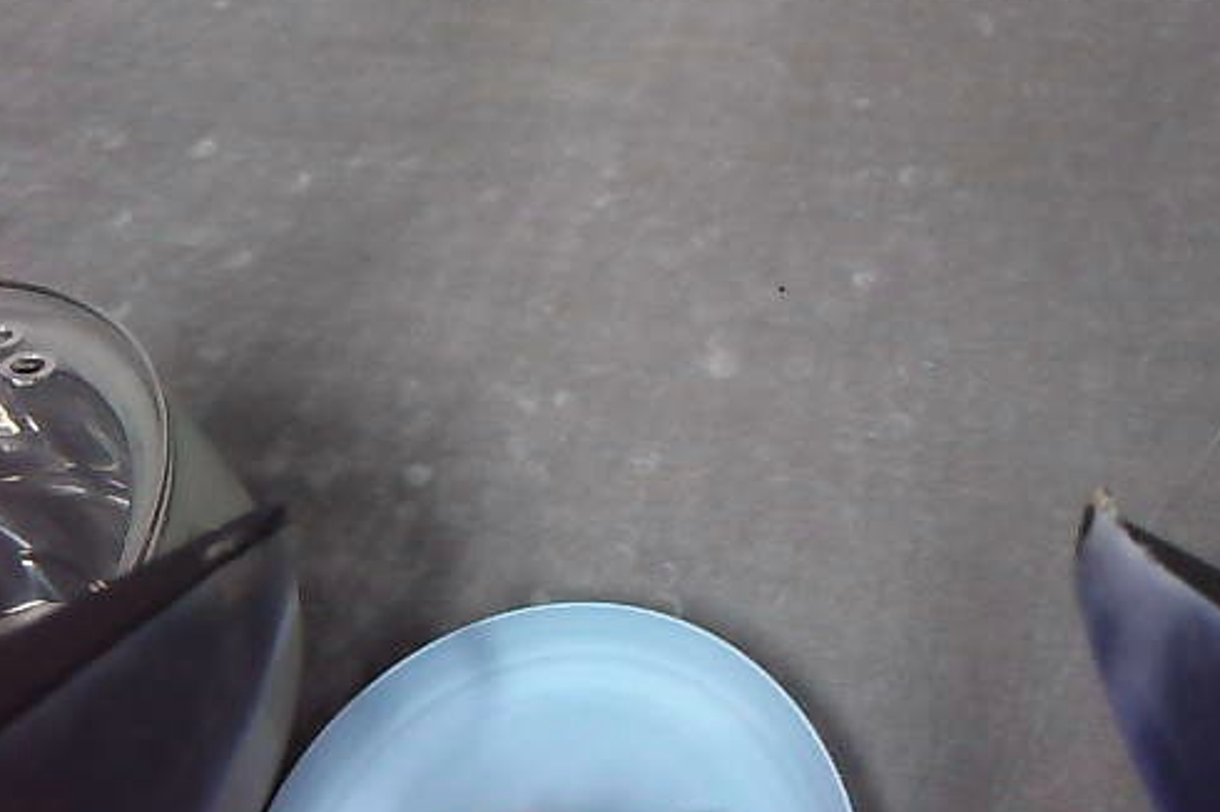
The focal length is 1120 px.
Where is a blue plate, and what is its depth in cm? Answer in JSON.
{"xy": [611, 721], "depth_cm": 40.3}
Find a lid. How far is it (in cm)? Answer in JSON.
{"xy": [18, 409], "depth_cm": 40.0}
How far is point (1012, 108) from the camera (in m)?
0.634
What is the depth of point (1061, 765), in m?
0.384
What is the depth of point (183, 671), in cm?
10.1
